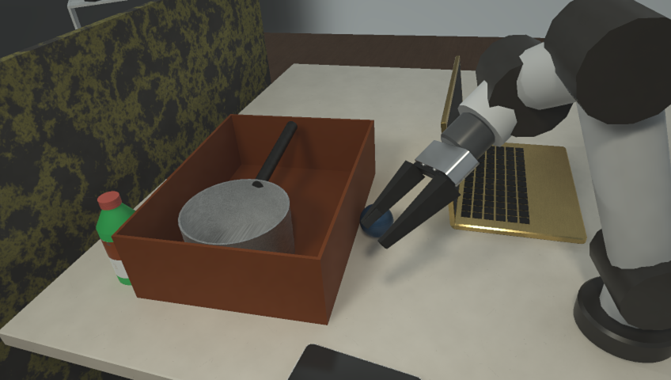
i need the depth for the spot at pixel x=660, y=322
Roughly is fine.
54cm

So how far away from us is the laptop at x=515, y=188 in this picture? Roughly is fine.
87cm

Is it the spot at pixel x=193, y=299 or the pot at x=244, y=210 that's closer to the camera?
the spot at pixel x=193, y=299

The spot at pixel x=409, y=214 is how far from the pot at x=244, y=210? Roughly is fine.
39cm

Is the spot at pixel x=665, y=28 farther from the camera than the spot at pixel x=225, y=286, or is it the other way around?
the spot at pixel x=225, y=286

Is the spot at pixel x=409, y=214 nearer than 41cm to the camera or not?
no

